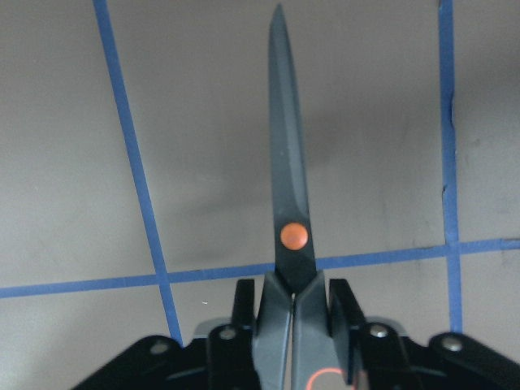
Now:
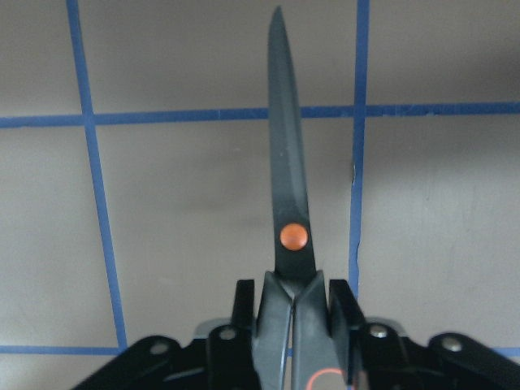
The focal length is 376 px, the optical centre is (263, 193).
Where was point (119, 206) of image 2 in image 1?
[141, 85]
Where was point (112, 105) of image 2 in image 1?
out of view
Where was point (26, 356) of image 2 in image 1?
[47, 298]
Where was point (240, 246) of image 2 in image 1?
hidden
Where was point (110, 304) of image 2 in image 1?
[140, 218]
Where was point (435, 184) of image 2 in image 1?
out of view
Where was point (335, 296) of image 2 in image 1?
on the gripper
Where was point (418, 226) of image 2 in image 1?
out of view
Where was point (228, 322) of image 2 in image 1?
on the gripper
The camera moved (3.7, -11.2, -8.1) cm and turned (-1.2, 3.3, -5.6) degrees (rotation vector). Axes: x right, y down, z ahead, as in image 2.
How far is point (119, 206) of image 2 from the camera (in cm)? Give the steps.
Same point in image 1: (141, 85)
Lens distortion: small
Corrected for the turn = (141, 85) rotated by (1.2, -3.3, 5.6) degrees = (128, 61)
Parallax in y = 61 - 206 = -145 px
Pixels from centre = 61 - 193 = -132 px
Depth = (focal length * move down - pixels from centre * move ahead) / parallax = (376 * (-11.2) - (-132) * (-8.1)) / (-145) = (-4211.2 - 1069.2) / (-145) = -5280.4 / (-145) = 36.4 cm
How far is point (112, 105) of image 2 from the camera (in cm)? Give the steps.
Same point in image 1: out of view, so can't triangulate
Depth ~ 34.0 cm
